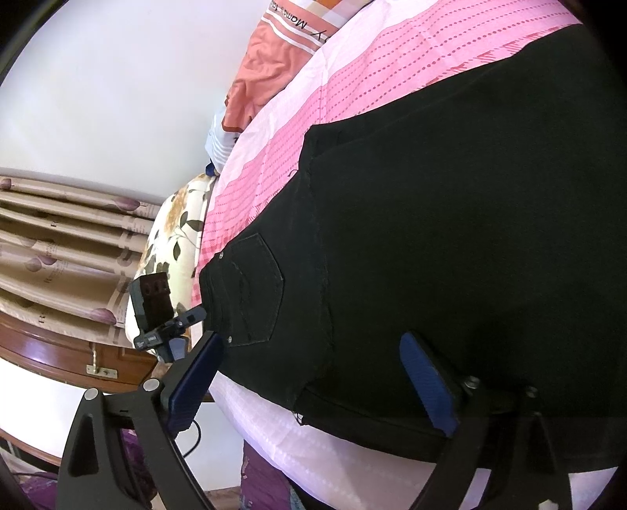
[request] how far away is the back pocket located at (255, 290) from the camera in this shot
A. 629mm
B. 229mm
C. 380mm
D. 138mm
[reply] B. 229mm
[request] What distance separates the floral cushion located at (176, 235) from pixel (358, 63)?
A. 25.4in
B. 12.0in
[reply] A. 25.4in
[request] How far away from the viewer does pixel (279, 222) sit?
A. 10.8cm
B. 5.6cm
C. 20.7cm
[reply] C. 20.7cm
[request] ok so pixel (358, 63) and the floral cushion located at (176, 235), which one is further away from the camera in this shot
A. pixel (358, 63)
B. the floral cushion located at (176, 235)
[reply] B. the floral cushion located at (176, 235)
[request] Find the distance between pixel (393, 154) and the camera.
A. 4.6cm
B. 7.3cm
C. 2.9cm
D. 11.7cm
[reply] D. 11.7cm
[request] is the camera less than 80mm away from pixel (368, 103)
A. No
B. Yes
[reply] A. No
